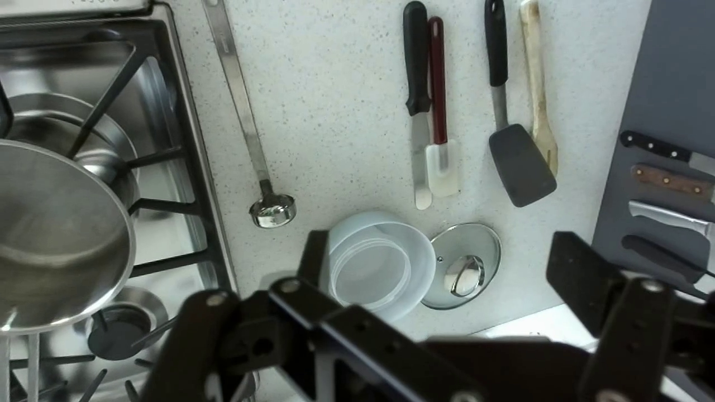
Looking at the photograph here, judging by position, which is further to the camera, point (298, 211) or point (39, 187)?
point (298, 211)

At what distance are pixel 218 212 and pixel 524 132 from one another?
0.449m

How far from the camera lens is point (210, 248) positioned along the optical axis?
1.630 ft

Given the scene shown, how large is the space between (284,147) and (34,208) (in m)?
0.258

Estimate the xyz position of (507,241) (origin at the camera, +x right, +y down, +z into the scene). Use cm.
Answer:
(25.8, 6.9, 72.4)

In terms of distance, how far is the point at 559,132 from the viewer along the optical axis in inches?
25.75

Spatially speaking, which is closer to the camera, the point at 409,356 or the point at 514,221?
the point at 409,356

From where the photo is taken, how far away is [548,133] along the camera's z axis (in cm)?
63.5

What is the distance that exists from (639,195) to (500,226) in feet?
0.761

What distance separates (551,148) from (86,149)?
0.616 metres

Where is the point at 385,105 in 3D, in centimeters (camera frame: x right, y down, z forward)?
(3.1, -12.6, 53.2)

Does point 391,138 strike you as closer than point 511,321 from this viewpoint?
Yes

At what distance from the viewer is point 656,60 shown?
613 millimetres

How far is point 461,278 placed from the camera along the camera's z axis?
69.1cm

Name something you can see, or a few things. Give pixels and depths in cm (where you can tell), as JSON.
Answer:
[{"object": "glass lid", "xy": [466, 265]}, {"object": "plastic bowl", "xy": [385, 262], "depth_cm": 57.4}]

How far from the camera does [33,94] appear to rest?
16.15 inches

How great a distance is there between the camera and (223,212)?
51.7cm

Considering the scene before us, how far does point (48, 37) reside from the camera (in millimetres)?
352
